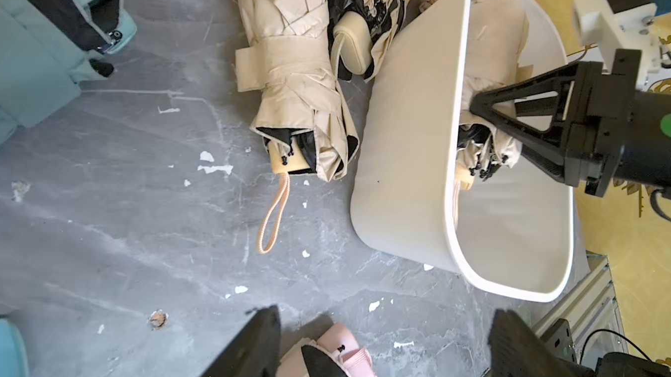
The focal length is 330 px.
**Question:** Are my finger tips less than 11 cm off from the beige umbrella @ 303,121?
**Answer:** No

